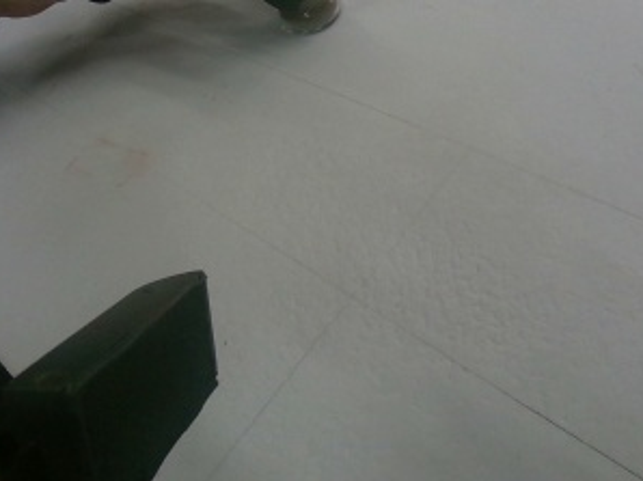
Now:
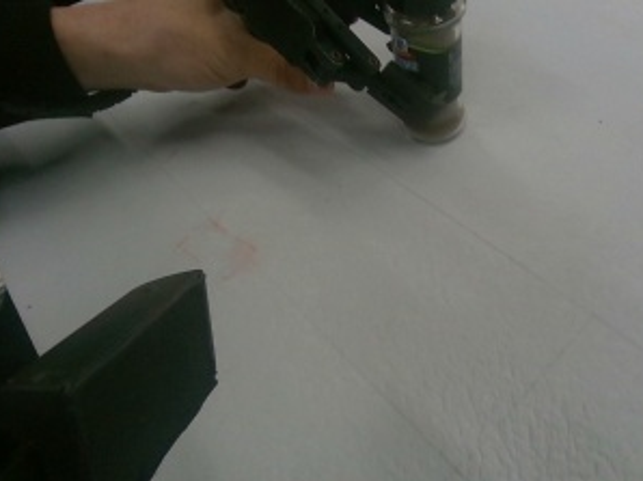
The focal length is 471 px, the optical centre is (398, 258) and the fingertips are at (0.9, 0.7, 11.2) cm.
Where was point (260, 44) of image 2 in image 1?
out of view
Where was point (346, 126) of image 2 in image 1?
[226, 30]
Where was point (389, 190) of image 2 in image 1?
[274, 81]
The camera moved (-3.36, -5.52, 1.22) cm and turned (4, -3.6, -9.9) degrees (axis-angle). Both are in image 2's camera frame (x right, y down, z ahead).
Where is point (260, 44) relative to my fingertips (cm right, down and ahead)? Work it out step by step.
In image 1: out of view, so can't triangulate
Estimated depth ~ 25.1 cm
Right of the camera = (x - centre x) * depth / focal length = (260 - 398) * 25.1 / 471 = -7.4 cm
Down from the camera = (y - centre y) * depth / focal length = (44 - 258) * 25.1 / 471 = -11.4 cm
From the fingertips = (right, down, depth) - fingertips = (-7.4, -11.4, 25.1) - (0.9, 0.7, 11.2) = (-8.3, -12.1, 13.9) cm
Would the fingertips close on that exact spot? no
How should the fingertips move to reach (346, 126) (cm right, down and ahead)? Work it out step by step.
In image 1: (226, 30)
Lens distortion: small
With the camera's turn undone = (226, 30) rotated by (-4, 3.6, 9.9) degrees = (300, 51)
Disparity in y = 51 - 126 = -75 px
Pixels from centre = 51 - 258 = -207 px
Depth = (focal length * move down - pixels from centre * move ahead) / disparity = (471 * (-5.52) - (-207) * 1.22) / (-75) = (-2599.92 - (-252.54)) / (-75) = -2347.38 / (-75) = 31.3 cm
Right of the camera = (x - centre x) * depth / focal length = (346 - 398) * 31.3 / 471 = -3.5 cm
Down from the camera = (y - centre y) * depth / focal length = (126 - 258) * 31.3 / 471 = -8.8 cm
From the fingertips = (right, down, depth) - fingertips = (-3.5, -8.8, 31.3) - (0.9, 0.7, 11.2) = (-4.4, -9.5, 20.1) cm
Would the fingertips close on that exact spot? no
